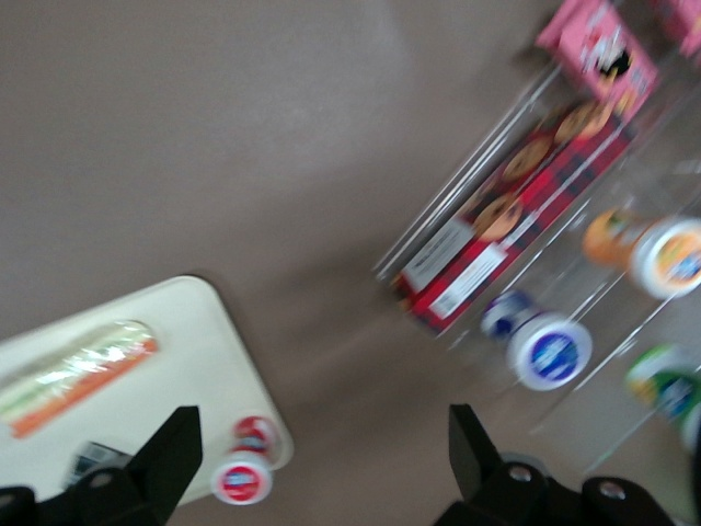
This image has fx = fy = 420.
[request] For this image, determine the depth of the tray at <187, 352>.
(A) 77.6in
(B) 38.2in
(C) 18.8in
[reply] C
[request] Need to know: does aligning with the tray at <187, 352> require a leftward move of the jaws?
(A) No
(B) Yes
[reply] B
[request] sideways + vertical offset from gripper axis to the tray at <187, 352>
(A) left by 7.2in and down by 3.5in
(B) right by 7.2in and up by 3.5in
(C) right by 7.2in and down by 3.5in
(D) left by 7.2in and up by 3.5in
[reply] A
